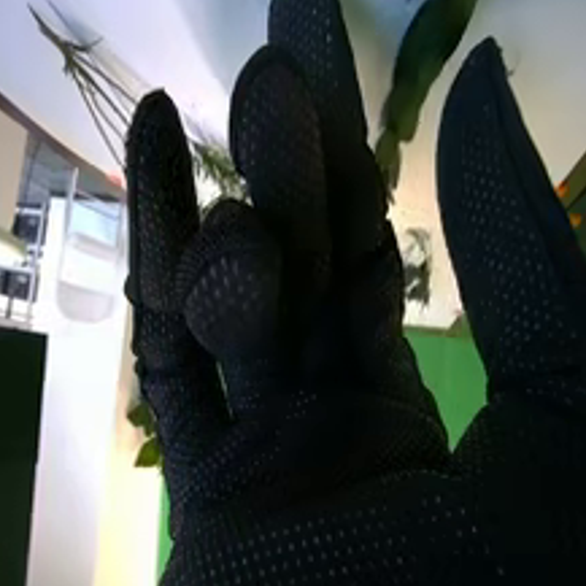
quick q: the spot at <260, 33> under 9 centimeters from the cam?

No.

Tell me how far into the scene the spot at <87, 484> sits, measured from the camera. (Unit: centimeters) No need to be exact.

Estimated at 257 centimeters.

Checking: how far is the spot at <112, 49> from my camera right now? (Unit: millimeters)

About 135 millimeters.

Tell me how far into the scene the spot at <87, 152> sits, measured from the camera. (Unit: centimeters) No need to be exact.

The spot at <87, 152> sits about 21 centimeters away.

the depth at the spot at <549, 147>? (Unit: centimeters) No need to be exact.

Estimated at 13 centimeters.

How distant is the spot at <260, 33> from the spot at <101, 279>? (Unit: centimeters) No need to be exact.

Close to 289 centimeters.

